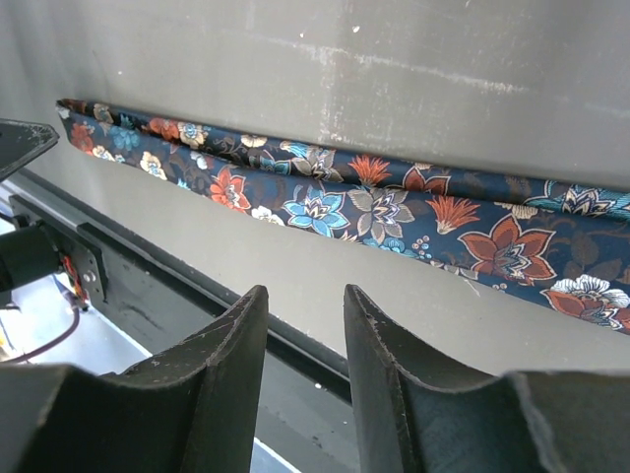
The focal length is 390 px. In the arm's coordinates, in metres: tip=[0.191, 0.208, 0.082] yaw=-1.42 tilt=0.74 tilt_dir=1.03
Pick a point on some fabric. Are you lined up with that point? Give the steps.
Fabric: at (545, 241)
Going straight down, the gripper lands at: (371, 242)
Error right in the image: about 0.072 m
Error up in the image: about 0.019 m
Image right, in the arm's axes = (cos(yaw), sin(yaw)) = (cos(-1.42), sin(-1.42)) = (0.150, -0.989)
Image up, in the arm's axes = (-sin(yaw), cos(yaw)) = (0.989, 0.150)
Move = error right * image right + error up * image up = 0.072 * (0.150, -0.989) + 0.019 * (0.989, 0.150) = (0.030, -0.068) m
Goal = tip + move = (0.191, 0.208) + (0.030, -0.068) = (0.221, 0.140) m
Distance to move = sqrt(0.030^2 + (-0.068)^2) = 0.074 m
Lined up (within 0.02 m)? 0.074 >= 0.02, so no
